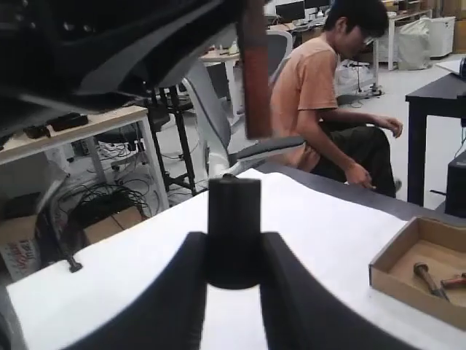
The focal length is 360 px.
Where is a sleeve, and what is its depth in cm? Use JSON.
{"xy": [316, 71], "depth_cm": 150.3}
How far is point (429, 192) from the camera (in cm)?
200.4
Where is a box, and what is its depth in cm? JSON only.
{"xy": [431, 242], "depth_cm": 58.8}
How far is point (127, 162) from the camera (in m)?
3.250
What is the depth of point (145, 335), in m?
0.064
